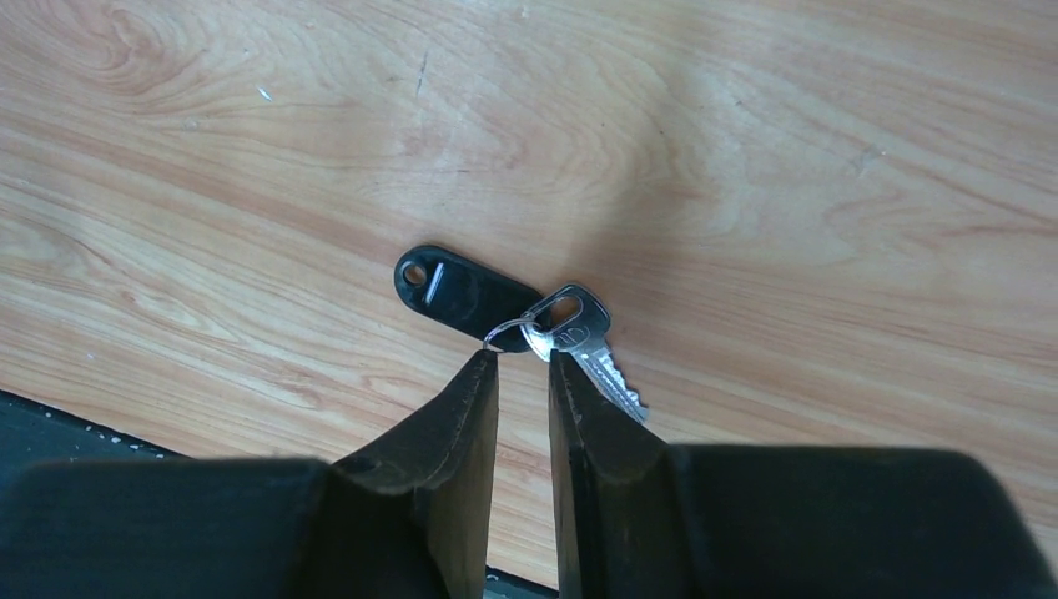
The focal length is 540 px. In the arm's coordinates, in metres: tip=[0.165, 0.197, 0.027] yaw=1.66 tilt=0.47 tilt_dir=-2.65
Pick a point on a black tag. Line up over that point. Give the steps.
Black tag: pixel (457, 290)
Going straight down, the gripper lands at: (513, 337)
Gap right in the image ≈ -0.016 m
Gap up in the image ≈ 0.014 m
Image right, in the arm's axes = (cos(yaw), sin(yaw)) = (cos(1.66), sin(1.66)) = (-0.089, 0.996)
Image up, in the arm's axes = (-sin(yaw), cos(yaw)) = (-0.996, -0.089)
Move = gap right × image right + gap up × image up = -0.016 × (-0.089, 0.996) + 0.014 × (-0.996, -0.089) = (-0.013, -0.017) m
Target = tip + move = (0.165, 0.197) + (-0.013, -0.017) = (0.152, 0.180) m
Length of the move = √((-0.013)² + (-0.017)²) = 0.021 m
Already lined up (within 0.02 m)? 0.021 ≥ 0.02, so no
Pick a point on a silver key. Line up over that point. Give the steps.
Silver key: pixel (588, 343)
Going straight down, the gripper lands at: (513, 337)
Gap right in the image ≈ 0.023 m
Gap up in the image ≈ -0.001 m
Image right, in the arm's axes = (cos(yaw), sin(yaw)) = (cos(1.66), sin(1.66)) = (-0.089, 0.996)
Image up, in the arm's axes = (-sin(yaw), cos(yaw)) = (-0.996, -0.089)
Move = gap right × image right + gap up × image up = 0.023 × (-0.089, 0.996) + (-0.001) × (-0.996, -0.089) = (-0.001, 0.023) m
Target = tip + move = (0.165, 0.197) + (-0.001, 0.023) = (0.164, 0.220) m
Length of the move = √((-0.001)² + 0.023²) = 0.023 m
Already lined up (within 0.02 m)? 0.023 ≥ 0.02, so no
